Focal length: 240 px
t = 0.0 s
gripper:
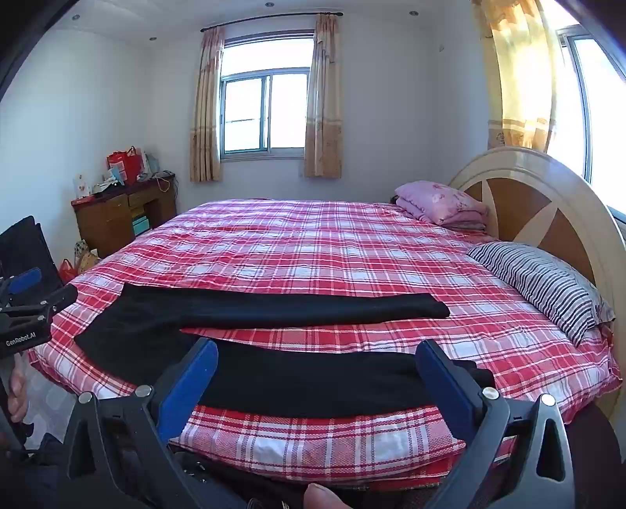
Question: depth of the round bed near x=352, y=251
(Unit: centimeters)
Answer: 83 cm

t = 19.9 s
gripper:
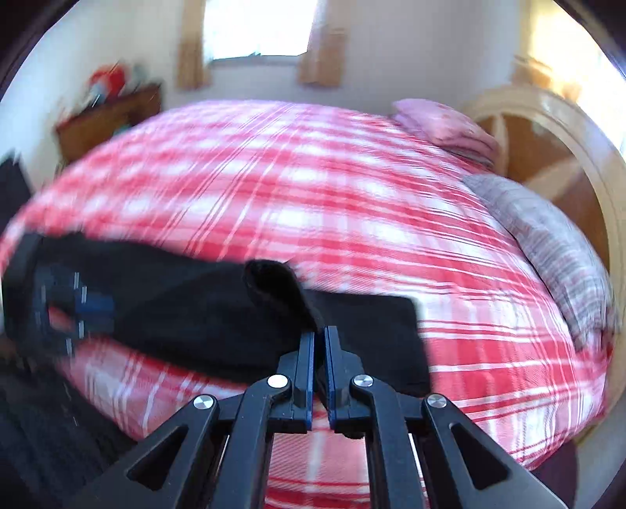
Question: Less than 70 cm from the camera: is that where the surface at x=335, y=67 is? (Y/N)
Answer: N

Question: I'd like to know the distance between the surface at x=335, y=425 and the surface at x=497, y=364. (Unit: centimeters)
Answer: 24 cm

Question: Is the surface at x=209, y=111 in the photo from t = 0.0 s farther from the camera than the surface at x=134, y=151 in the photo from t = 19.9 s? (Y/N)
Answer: Y

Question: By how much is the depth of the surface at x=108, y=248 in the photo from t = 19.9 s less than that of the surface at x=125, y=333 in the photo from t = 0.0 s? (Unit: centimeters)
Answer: 10 cm

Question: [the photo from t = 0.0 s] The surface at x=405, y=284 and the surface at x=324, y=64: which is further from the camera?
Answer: the surface at x=324, y=64

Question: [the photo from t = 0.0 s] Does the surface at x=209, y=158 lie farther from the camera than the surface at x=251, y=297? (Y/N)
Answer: Y

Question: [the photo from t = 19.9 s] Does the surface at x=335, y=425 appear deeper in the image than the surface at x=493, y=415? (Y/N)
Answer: N

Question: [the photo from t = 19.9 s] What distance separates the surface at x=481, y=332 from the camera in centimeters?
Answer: 23 cm

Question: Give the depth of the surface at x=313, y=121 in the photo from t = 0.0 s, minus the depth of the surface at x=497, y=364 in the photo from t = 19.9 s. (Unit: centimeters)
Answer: 180 cm

